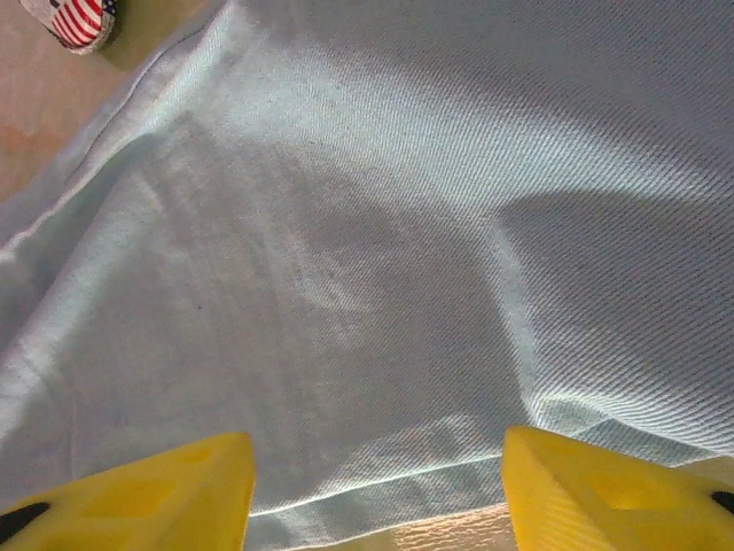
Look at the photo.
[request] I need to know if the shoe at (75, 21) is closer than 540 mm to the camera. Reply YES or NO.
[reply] YES
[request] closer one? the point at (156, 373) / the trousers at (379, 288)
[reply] the trousers at (379, 288)
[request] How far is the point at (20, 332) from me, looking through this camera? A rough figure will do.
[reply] 335 mm
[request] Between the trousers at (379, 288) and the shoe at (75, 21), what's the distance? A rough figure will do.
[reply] 222 mm
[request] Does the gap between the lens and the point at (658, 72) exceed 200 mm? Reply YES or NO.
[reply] NO
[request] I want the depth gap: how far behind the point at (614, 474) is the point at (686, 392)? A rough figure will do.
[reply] 45 mm
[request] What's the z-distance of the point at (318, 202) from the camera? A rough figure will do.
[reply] 196 mm
